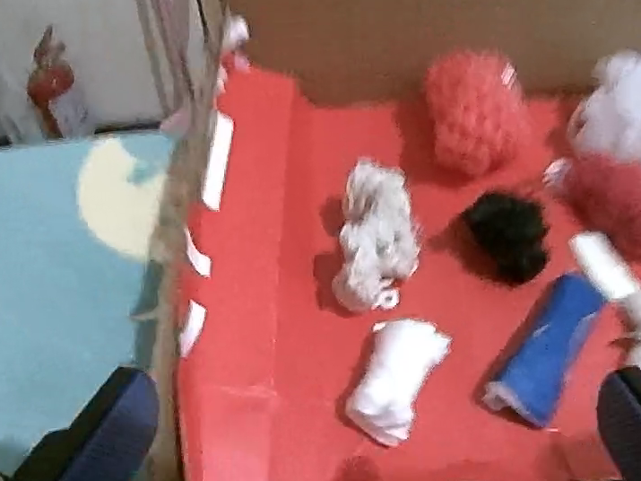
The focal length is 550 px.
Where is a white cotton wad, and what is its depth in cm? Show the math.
Position in the image: (407, 345)
Edge pixels: (367, 433), (420, 320)
Size in the image = √((420 − 367)² + (433 − 320)²) = 125 px
Actual size ≈ 5.0 cm
Distance = focal length × actual size ÷ size in the image = 550 × 5.0 ÷ 125 = 22.0 cm
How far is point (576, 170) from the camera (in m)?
0.285
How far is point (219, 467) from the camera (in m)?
0.177
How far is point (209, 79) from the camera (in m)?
0.260
